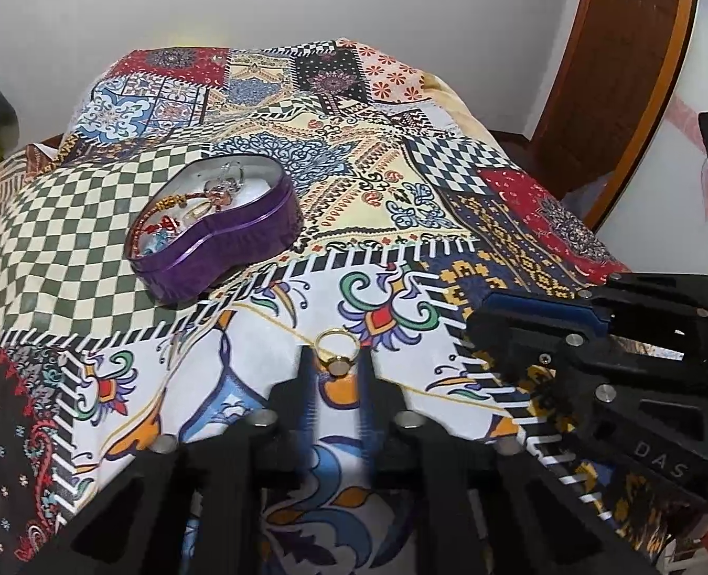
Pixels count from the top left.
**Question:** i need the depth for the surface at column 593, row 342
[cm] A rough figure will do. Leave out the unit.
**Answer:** 9

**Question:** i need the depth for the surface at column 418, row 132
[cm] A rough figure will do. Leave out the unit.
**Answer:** 38

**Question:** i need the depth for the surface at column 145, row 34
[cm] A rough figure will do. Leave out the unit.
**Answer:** 76

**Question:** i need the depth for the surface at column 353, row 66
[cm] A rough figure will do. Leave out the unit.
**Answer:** 57

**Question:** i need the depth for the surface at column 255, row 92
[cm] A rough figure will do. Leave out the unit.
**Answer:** 49

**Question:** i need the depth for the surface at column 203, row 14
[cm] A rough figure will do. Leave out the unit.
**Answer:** 81

